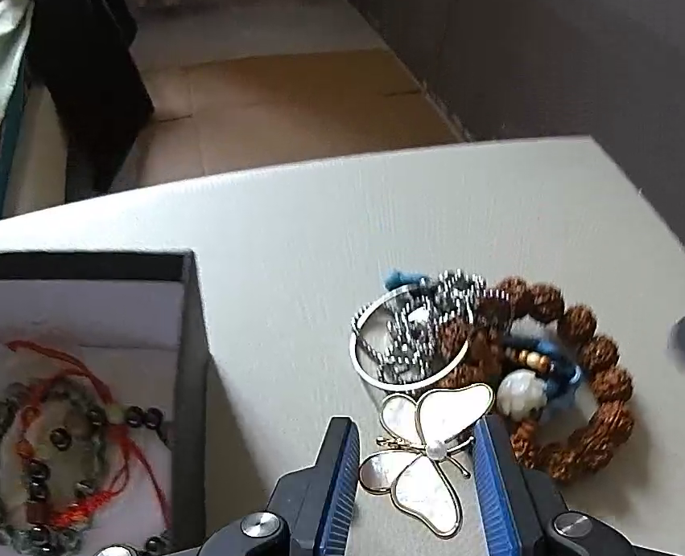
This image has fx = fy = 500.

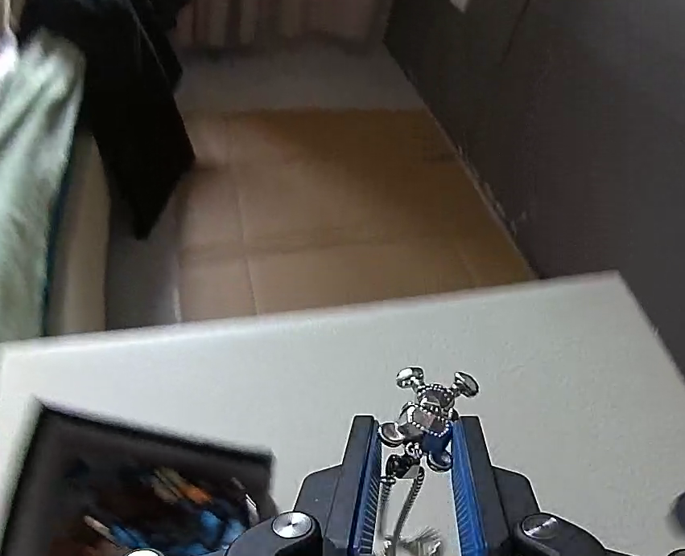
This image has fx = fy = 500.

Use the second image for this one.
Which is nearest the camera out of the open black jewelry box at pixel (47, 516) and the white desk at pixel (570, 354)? The open black jewelry box.
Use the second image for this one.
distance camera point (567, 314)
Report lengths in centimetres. 31.5 centimetres.
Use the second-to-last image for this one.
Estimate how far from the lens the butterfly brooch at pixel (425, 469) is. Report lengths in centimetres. 16.2 centimetres.
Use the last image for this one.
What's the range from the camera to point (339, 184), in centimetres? 106.3 centimetres.
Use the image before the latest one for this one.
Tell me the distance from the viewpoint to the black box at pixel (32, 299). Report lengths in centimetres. 14.5 centimetres.
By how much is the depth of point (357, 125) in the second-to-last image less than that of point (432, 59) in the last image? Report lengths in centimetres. 24.7 centimetres.
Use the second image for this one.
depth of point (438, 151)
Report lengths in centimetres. 120.4 centimetres.
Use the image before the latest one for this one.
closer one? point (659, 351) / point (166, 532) Point (166, 532).
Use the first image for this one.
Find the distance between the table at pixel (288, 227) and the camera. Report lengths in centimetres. 23.3 centimetres.
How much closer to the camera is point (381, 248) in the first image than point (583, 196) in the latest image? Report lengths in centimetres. 57.4 centimetres.
